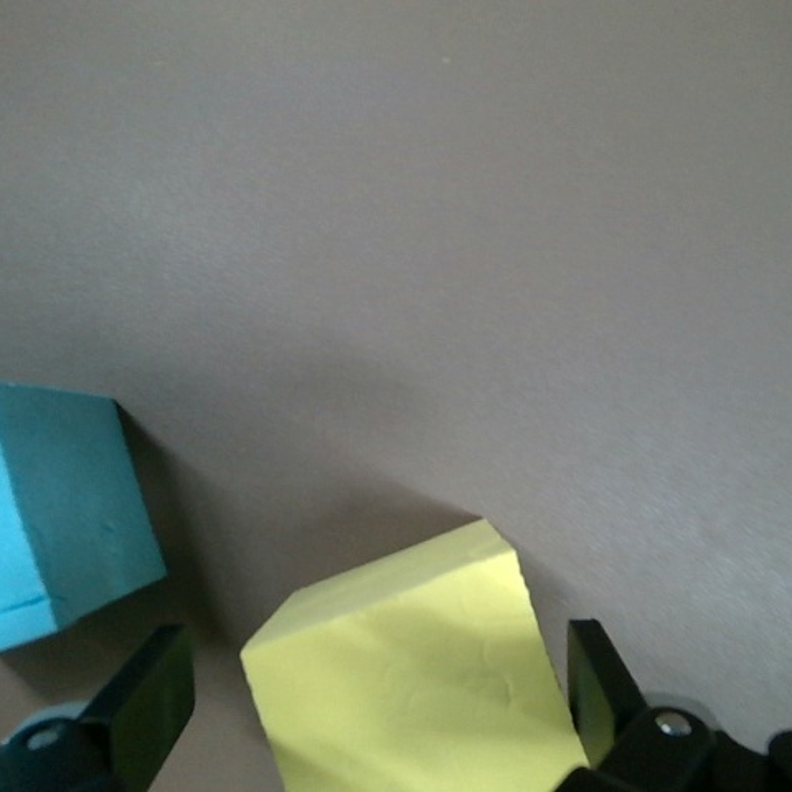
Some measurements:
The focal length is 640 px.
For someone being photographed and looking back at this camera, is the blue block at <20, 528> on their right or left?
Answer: Right.
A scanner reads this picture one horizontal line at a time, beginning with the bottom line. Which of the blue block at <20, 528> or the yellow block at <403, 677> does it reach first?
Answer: The yellow block.
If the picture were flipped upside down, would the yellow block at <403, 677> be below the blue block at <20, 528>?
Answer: No.
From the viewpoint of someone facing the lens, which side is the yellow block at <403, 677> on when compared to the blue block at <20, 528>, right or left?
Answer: Left.
